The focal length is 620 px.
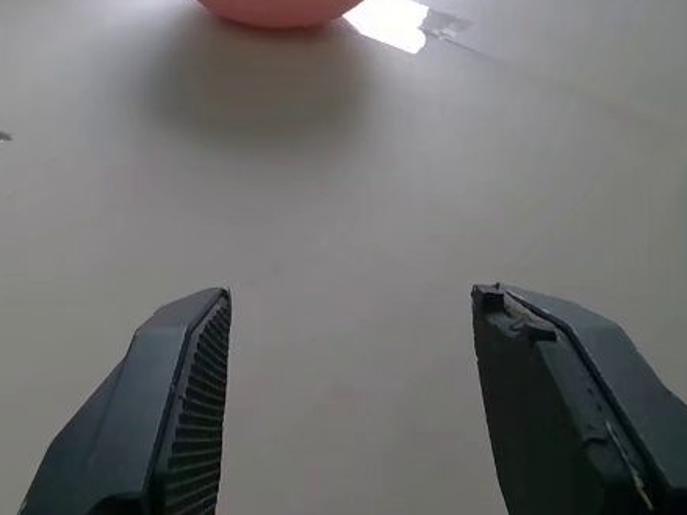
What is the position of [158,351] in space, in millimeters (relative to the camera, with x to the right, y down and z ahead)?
(-22, 11, 74)

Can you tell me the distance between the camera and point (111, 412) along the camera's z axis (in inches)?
2.61

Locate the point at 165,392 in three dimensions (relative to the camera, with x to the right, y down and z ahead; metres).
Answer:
(-0.020, 0.015, 0.068)

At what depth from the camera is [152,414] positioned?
0.215 ft

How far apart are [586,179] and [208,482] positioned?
221mm

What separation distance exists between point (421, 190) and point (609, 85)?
5.59 inches

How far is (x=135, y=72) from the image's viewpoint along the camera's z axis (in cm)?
27.2

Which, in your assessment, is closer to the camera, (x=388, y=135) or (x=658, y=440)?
(x=658, y=440)

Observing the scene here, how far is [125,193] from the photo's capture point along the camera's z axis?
0.707 feet

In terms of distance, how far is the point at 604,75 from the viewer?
32.2 cm

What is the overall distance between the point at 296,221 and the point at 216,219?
0.028 m

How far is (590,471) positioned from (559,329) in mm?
21

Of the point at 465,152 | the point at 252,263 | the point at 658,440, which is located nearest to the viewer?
the point at 658,440

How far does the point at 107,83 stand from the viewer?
0.862 feet

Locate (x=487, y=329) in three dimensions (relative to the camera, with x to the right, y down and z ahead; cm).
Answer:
(2.1, 1.0, 9.2)

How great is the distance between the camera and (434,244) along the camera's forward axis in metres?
0.218

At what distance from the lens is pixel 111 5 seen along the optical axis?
1.034ft

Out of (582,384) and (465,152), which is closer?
(582,384)

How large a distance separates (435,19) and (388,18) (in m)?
0.028

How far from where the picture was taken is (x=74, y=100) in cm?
25.1

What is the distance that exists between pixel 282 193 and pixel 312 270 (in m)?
0.039

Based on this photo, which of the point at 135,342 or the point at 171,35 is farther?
the point at 171,35

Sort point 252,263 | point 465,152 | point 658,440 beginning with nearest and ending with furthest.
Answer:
point 658,440
point 252,263
point 465,152
